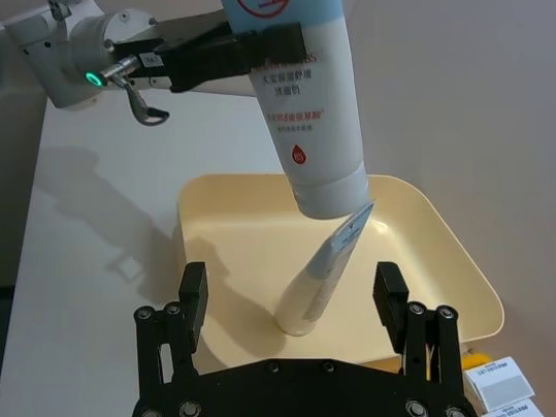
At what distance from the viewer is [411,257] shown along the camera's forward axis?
58.2 cm

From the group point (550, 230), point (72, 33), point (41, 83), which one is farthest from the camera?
point (550, 230)

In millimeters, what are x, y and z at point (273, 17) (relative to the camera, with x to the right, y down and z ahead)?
(-2, -94, 195)

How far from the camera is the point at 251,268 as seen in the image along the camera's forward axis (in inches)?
19.63

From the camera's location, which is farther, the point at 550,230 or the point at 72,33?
the point at 550,230

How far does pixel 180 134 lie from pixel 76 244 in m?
0.250

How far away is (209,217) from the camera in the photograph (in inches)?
20.56

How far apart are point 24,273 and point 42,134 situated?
0.227m

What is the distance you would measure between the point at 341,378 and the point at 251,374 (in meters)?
0.026

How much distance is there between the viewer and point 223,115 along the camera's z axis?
2.313 ft

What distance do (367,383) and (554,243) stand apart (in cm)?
38.9

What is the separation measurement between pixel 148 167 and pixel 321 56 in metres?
0.420

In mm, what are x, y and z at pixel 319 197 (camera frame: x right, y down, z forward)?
(25, -7, 252)

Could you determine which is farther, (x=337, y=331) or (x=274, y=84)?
(x=337, y=331)

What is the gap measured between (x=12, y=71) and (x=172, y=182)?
25.7 centimetres

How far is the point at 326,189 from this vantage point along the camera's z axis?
24.7 centimetres

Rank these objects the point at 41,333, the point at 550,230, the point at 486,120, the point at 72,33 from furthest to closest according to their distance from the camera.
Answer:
the point at 486,120
the point at 550,230
the point at 41,333
the point at 72,33

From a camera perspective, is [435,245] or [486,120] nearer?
[486,120]

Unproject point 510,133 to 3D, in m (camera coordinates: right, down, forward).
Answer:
(0.257, -0.083, 0.451)

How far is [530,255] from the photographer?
1.430 ft

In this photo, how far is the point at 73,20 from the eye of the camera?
0.297 m

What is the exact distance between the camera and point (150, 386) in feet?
0.411

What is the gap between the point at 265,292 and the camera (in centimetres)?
48.0
